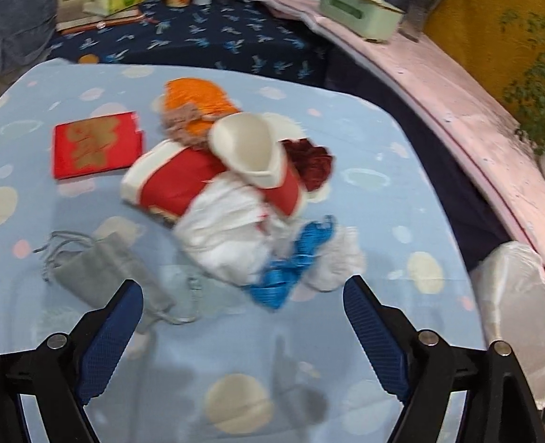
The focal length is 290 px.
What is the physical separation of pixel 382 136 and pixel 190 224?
1.128 ft

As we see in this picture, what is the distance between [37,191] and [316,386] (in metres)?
0.303

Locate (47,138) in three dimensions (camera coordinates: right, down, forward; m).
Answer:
(-0.258, -0.092, 0.251)

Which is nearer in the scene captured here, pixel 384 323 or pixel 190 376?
pixel 384 323

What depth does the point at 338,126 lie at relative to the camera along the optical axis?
38.7 centimetres

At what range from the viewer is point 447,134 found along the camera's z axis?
17.33 inches

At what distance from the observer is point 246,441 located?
0.515 feet

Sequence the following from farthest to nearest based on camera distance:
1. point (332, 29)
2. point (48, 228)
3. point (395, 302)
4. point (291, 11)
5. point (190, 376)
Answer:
point (291, 11)
point (332, 29)
point (395, 302)
point (48, 228)
point (190, 376)

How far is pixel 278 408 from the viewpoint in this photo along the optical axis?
0.177 metres

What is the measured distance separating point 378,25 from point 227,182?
63.0cm

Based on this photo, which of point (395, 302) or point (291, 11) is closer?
point (395, 302)

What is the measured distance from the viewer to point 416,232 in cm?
30.8

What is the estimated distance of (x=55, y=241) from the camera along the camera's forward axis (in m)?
0.195

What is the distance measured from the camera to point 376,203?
1.040ft

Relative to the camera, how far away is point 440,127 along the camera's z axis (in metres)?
0.448

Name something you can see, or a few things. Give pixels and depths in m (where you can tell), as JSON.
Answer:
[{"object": "blue spotted table", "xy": [3, 318]}, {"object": "blue scrap", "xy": [287, 270], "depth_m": 0.218}, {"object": "grey face mask", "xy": [97, 270], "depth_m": 0.175}, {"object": "red packet", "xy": [94, 150], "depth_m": 0.227}, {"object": "orange net", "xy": [192, 95]}, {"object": "dark red scrunchie", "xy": [311, 162], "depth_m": 0.266}]

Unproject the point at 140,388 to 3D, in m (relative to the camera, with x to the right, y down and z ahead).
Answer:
(-0.085, 0.116, 0.159)

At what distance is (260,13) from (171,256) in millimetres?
856
